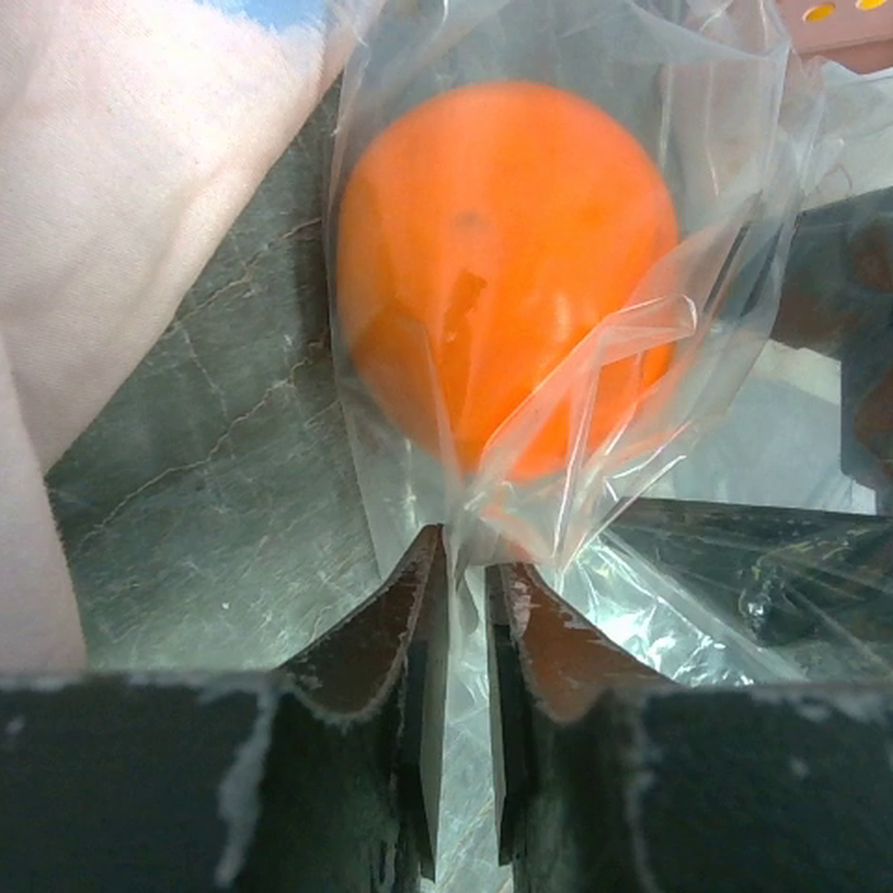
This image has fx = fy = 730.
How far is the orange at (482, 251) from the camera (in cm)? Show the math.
Real span: about 5.7 cm
Endpoints: (368, 147), (581, 341)
Span in the image = sqrt((581 - 368)^2 + (341 - 147)^2) = 288 px
Distance from the camera = focal length * real span / span in the image = 730 * 5.7 / 288 = 14.4 cm
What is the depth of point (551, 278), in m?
0.140
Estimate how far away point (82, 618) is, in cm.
12.2
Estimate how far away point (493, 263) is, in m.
0.136
